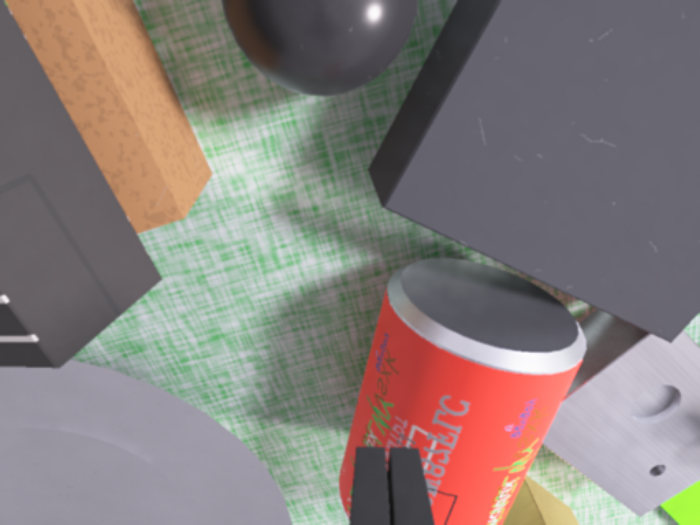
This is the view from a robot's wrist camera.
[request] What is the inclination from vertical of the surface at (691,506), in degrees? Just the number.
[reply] 90
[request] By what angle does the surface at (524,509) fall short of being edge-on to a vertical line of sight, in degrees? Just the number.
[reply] 0
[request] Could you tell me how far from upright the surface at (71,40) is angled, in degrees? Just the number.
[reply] 90
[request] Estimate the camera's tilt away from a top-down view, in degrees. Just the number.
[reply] 27
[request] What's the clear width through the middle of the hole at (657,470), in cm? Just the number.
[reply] 0.8
